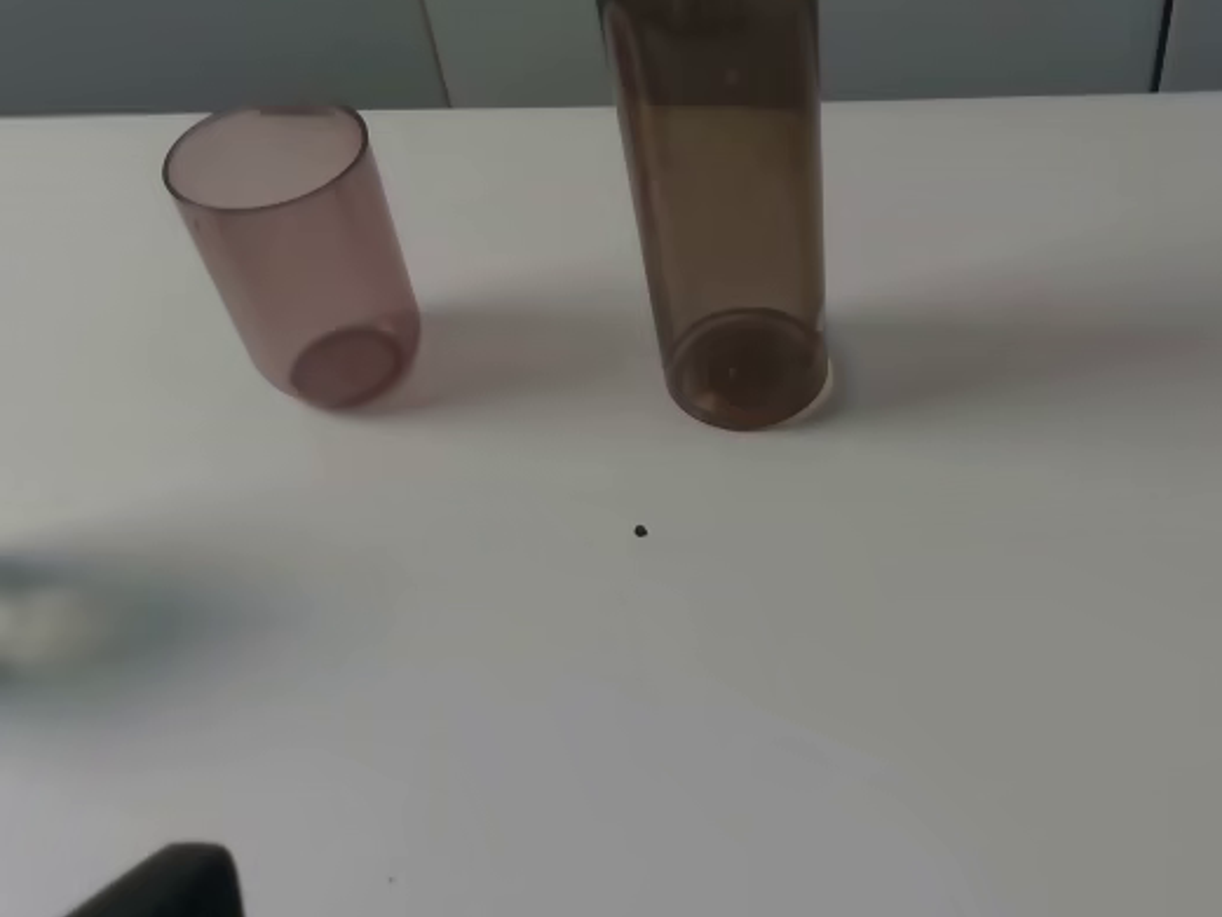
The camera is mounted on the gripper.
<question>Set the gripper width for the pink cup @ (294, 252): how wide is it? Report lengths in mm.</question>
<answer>61 millimetres wide.</answer>
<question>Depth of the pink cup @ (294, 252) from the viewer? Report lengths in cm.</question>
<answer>Looks like 45.6 centimetres.</answer>
